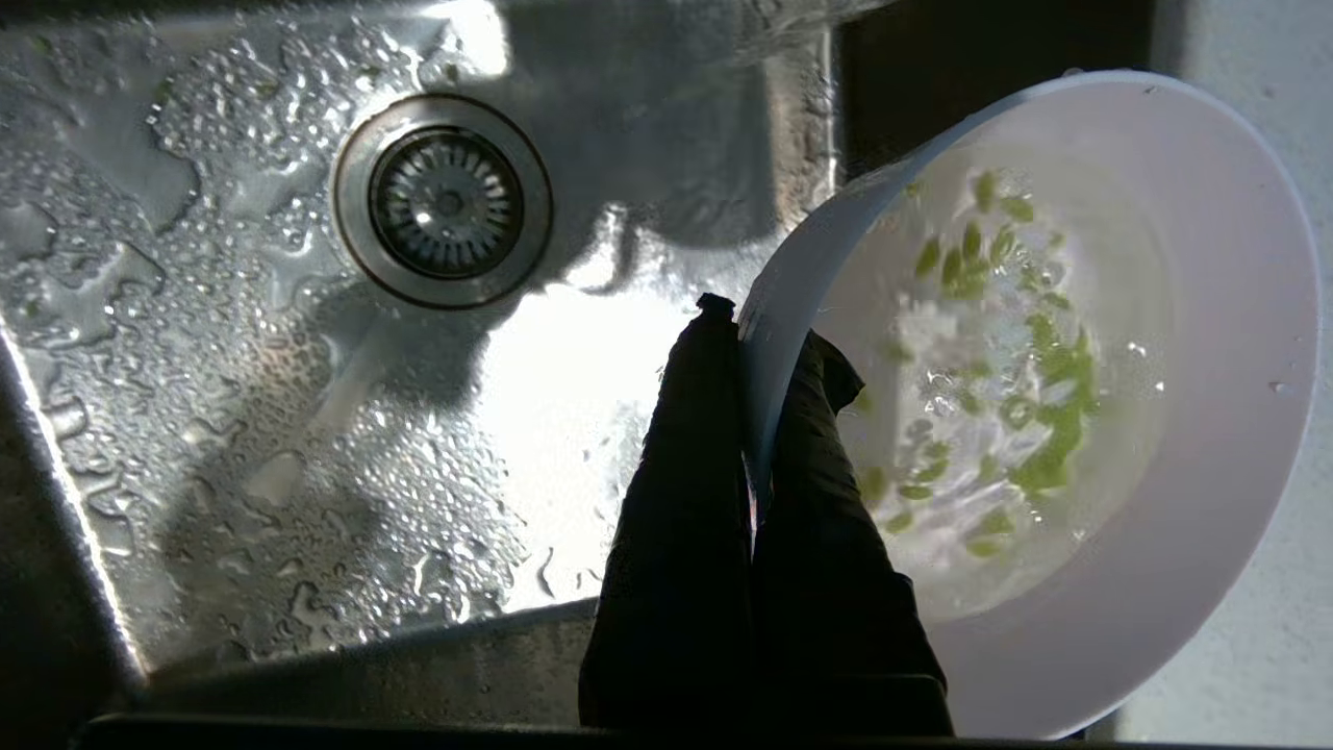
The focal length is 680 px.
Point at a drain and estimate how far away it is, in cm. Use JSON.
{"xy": [442, 189], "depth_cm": 36.2}
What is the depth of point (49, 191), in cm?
32.3
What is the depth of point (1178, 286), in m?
0.162
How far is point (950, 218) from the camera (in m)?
0.156
